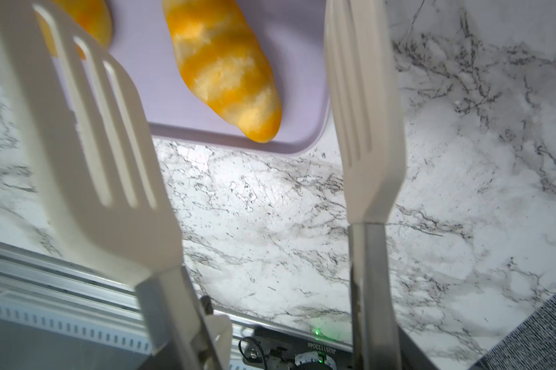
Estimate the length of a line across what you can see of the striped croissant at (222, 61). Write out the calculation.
Physical size: about 5.9 cm
Edges: (184, 81), (258, 44)
Size in pixels = sqrt((258 - 184)^2 + (81 - 44)^2) = 83 px
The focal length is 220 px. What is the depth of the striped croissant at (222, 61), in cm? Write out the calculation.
Depth = focal length * physical size / size in pixels = 220 * 5.9 / 83 = 15.6 cm
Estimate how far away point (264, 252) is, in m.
0.262
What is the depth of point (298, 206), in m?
0.238
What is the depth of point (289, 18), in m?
0.172
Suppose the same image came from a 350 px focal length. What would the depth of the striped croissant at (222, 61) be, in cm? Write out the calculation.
Depth = focal length * physical size / size in pixels = 350 * 5.9 / 83 = 24.9 cm
